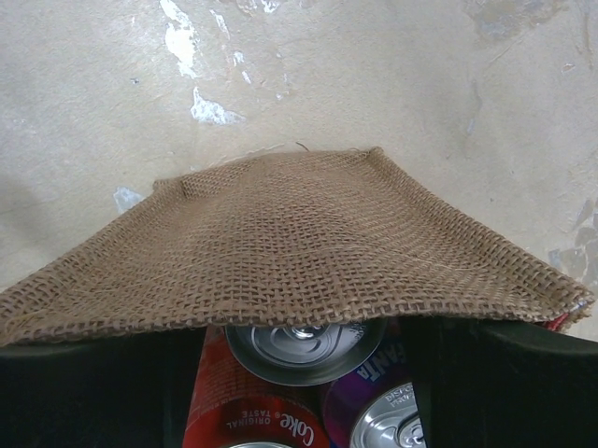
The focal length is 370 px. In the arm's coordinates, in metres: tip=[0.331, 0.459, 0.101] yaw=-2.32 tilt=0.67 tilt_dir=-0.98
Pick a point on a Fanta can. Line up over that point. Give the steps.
Fanta can: at (392, 415)
Going straight down, the gripper lands at: (279, 222)
Gap right in the image ~ 0.027 m
Gap up in the image ~ -0.046 m
Image right, in the arm's axes = (cos(yaw), sin(yaw)) = (cos(-2.32), sin(-2.32)) = (-0.681, -0.732)
Image up, in the arm's axes = (-sin(yaw), cos(yaw)) = (0.732, -0.681)
Move = gap right * image right + gap up * image up = 0.027 * (-0.681, -0.732) + (-0.046) * (0.732, -0.681) = (-0.052, 0.012) m
Target = tip + move = (0.331, 0.459) + (-0.052, 0.012) = (0.279, 0.471) m
Distance to move = sqrt((-0.052)**2 + 0.012**2) = 0.053 m
Already lined up (within 0.02 m)? 0.053 >= 0.02, so no
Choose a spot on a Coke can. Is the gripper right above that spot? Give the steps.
Coke can: at (248, 420)
Going straight down, the gripper lands at: (279, 222)
Gap right in the image ~ -0.025 m
Gap up in the image ~ -0.052 m
Image right, in the arm's axes = (cos(yaw), sin(yaw)) = (cos(-2.32), sin(-2.32)) = (-0.681, -0.732)
Image up, in the arm's axes = (-sin(yaw), cos(yaw)) = (0.732, -0.681)
Move = gap right * image right + gap up * image up = -0.025 * (-0.681, -0.732) + (-0.052) * (0.732, -0.681) = (-0.021, 0.054) m
Target = tip + move = (0.331, 0.459) + (-0.021, 0.054) = (0.310, 0.513) m
Distance to move = sqrt((-0.021)**2 + 0.054**2) = 0.058 m
Lined up (within 0.02 m)? 0.058 >= 0.02, so no
